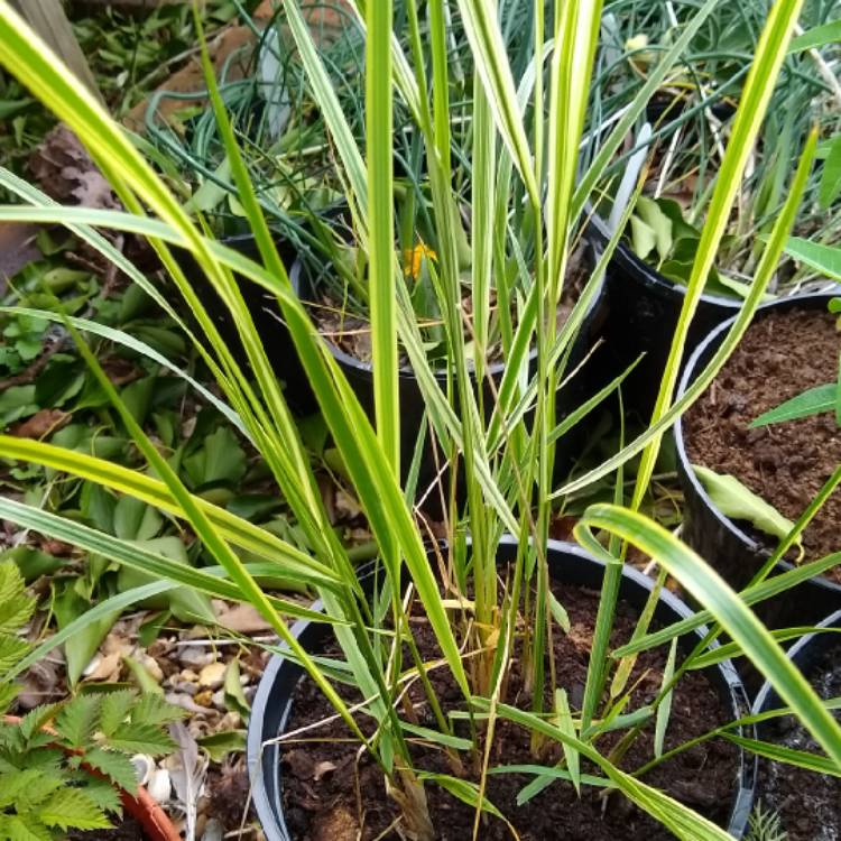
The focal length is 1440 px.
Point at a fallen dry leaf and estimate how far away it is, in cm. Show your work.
Location: (70, 172)
Endpoints: (40, 142), (116, 209)
Span in pixels = sqrt((116 - 40)**2 + (209 - 142)**2) = 101 px
Real span ~ 6.7 cm
Depth = focal length * real span / span in pixels = 1440 * 6.7 / 101 = 95.5 cm
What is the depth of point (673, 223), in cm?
81.1
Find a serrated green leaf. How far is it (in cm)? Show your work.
Location: (742, 502)
Endpoints: (692, 468), (787, 533)
Span in pixels = sqrt((787 - 692)**2 + (533 - 468)**2) = 115 px
Real span ~ 5.4 cm
Depth = focal length * real span / span in pixels = 1440 * 5.4 / 115 = 67.6 cm
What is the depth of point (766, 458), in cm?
69.1
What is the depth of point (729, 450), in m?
0.70
